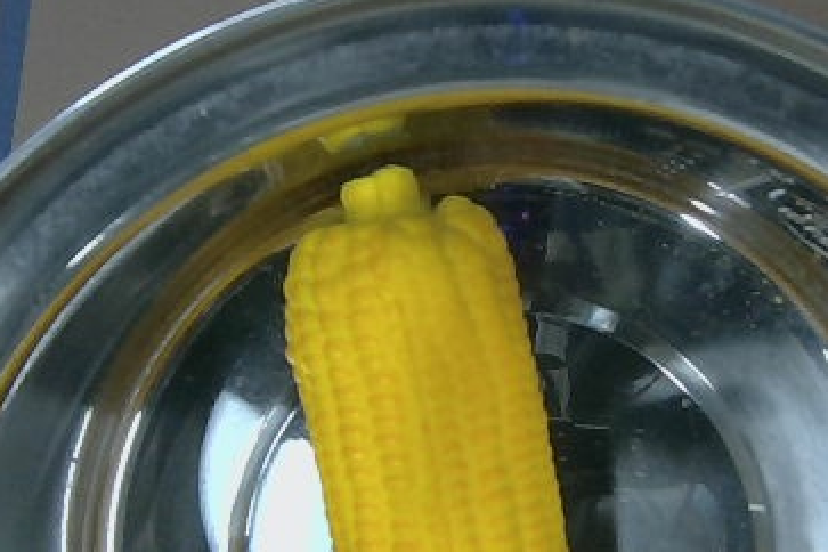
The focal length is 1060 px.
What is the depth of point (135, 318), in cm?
21.4
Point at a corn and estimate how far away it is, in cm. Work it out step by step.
Position in the image: (404, 315)
Edges: (331, 532), (556, 482)
Size in pixels = sqrt((556 - 331)^2 + (532 - 482)^2) = 230 px
Physical size ≈ 4.5 cm
Distance from the camera = focal length * physical size / size in pixels = 1060 * 4.5 / 230 = 20.7 cm
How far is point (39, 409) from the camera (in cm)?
20.1
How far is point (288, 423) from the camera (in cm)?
26.5
